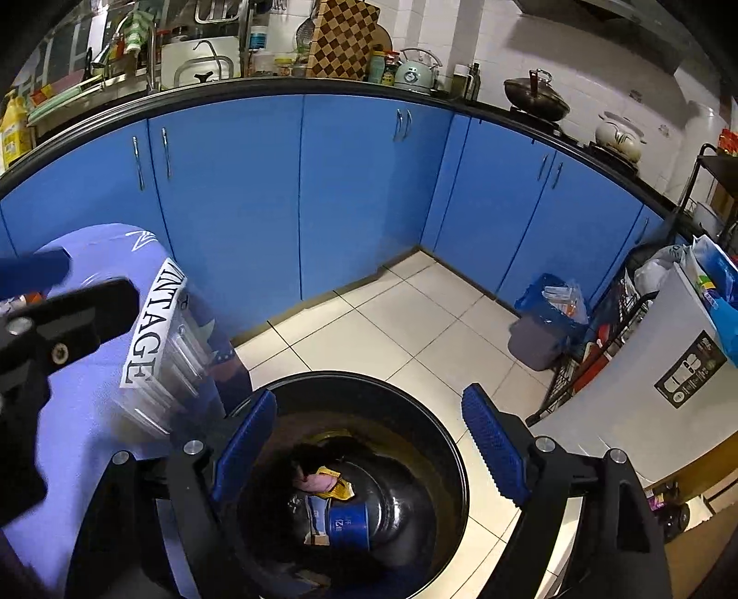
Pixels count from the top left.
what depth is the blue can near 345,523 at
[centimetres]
29.5 cm.
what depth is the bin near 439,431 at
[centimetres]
23.1 cm.
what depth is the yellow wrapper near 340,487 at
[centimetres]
36.0 cm.
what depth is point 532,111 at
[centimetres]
84.9 cm.
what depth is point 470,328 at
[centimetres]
110.6 cm.
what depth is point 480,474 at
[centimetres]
68.5 cm.
